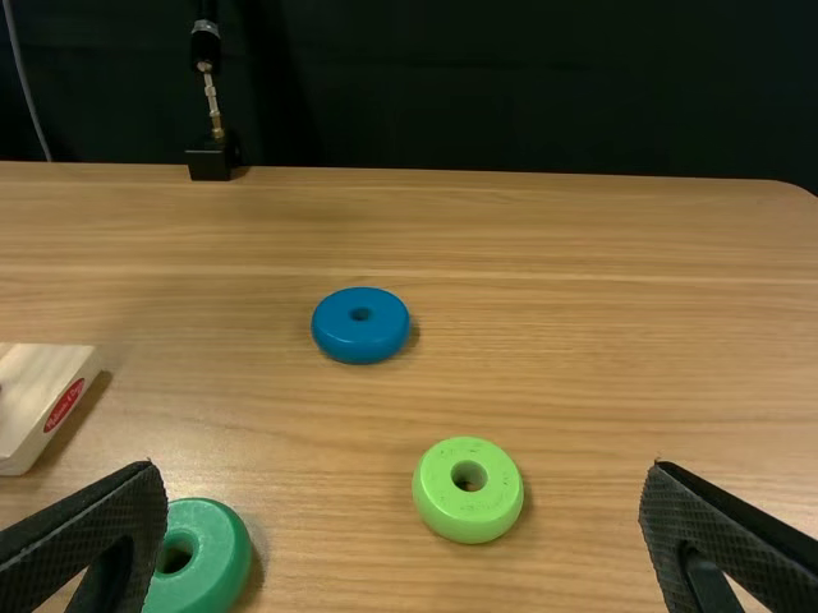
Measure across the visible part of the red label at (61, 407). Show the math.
Real size ~ 3.6 cm
Edges: (44, 432), (82, 379)
Apparent size = sqrt((82 - 44)**2 + (432 - 379)**2) = 65 px
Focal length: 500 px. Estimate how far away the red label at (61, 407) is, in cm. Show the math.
Depth = focal length * real size / apparent size = 500 * 3.6 / 65 = 27.7 cm
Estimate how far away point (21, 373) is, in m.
0.288
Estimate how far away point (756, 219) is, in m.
0.516
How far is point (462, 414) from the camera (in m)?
0.296
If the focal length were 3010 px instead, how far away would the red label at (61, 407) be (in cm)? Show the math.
Depth = focal length * real size / apparent size = 3010 * 3.6 / 65 = 166.7 cm
